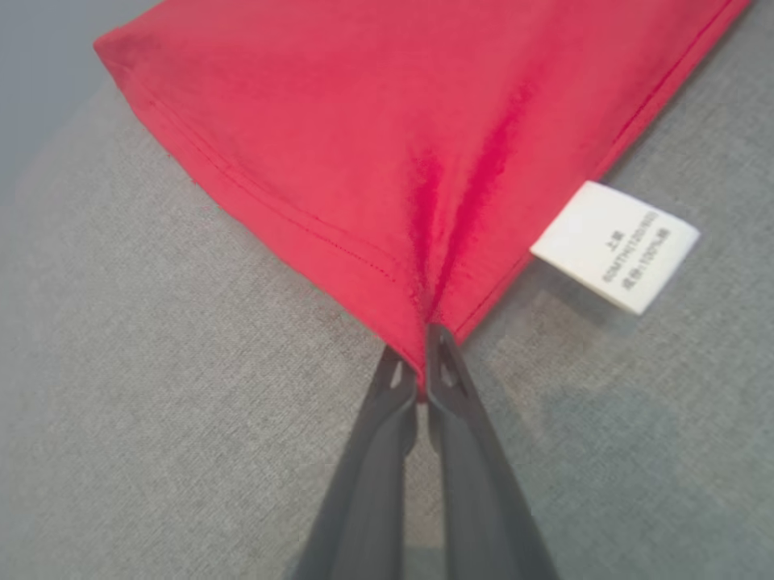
Prompt: Can you estimate how wide the small white tag @ (612, 242) actually is in cm?
Response: 3.2 centimetres

Prompt: How far are the cloth @ (393, 130) and the small white tag @ (612, 242) from each other in cm?
Response: 9.5 centimetres

Prompt: Depth estimate for the cloth @ (393, 130), please. (Unit: cm)
Response: 15.2 centimetres

